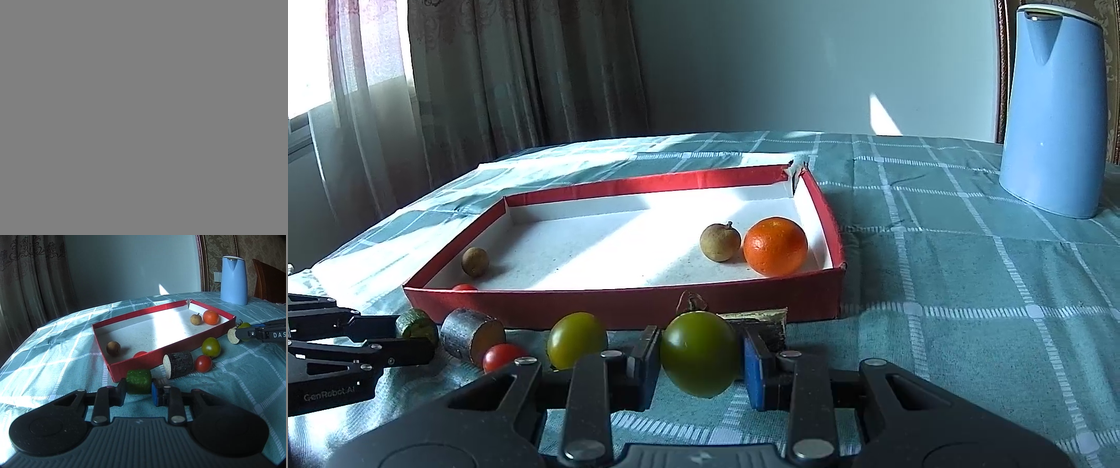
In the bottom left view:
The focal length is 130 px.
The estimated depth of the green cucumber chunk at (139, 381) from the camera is 14.5 cm.
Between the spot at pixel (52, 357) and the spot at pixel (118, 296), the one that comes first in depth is the spot at pixel (52, 357).
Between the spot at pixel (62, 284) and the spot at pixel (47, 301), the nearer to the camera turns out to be the spot at pixel (47, 301).
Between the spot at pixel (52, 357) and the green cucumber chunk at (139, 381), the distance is 24.9 cm.
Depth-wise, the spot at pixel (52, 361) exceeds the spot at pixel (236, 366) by 8.8 cm.
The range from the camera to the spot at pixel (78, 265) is 103.8 cm.
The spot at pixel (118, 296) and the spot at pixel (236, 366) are 121.2 cm apart.
